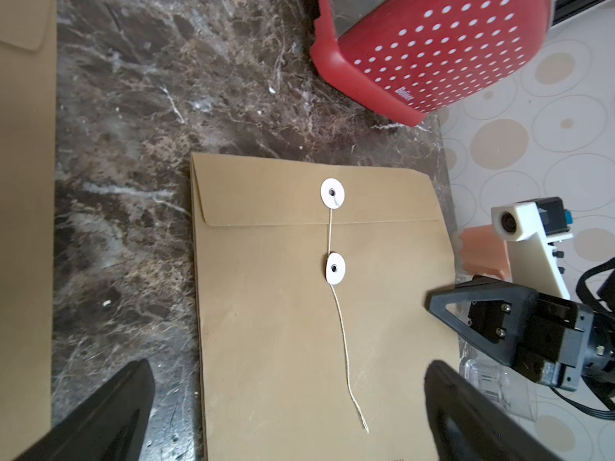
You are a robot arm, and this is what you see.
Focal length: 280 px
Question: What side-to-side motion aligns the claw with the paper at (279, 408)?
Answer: About 0.4cm left.

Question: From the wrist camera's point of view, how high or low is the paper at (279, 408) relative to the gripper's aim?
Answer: Estimate: 10.4cm down.

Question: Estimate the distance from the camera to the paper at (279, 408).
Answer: I'd estimate 18.7cm.

